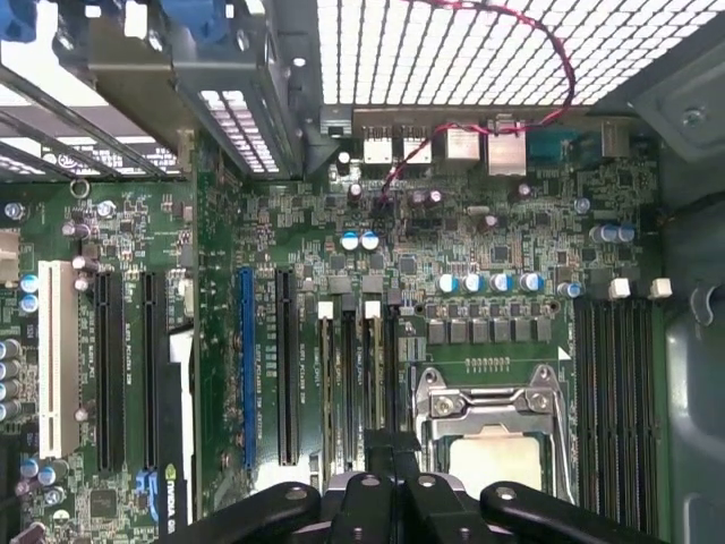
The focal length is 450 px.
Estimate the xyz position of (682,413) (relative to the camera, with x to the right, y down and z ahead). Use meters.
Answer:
(0.158, 0.066, 0.217)

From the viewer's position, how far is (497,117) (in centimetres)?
19.0

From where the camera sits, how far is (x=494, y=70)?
6.01 inches

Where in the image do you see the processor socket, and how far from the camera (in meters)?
(493, 424), 0.210 meters

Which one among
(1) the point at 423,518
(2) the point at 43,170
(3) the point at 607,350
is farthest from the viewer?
(3) the point at 607,350

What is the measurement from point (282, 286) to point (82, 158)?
0.096 m

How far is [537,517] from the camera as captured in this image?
0.094 meters

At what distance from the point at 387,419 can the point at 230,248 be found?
0.106m

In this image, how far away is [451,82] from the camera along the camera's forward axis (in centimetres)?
16.1

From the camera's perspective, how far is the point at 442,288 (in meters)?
0.208

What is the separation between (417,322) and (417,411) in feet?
0.139

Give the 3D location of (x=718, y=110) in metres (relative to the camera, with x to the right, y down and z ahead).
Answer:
(0.119, -0.056, 0.148)

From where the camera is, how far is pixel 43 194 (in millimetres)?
208

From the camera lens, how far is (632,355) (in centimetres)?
21.9

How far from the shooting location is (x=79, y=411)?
0.195 meters

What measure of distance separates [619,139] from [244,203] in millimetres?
173

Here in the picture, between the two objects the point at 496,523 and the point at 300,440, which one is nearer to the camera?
the point at 496,523

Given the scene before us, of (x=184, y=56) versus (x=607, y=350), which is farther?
(x=607, y=350)
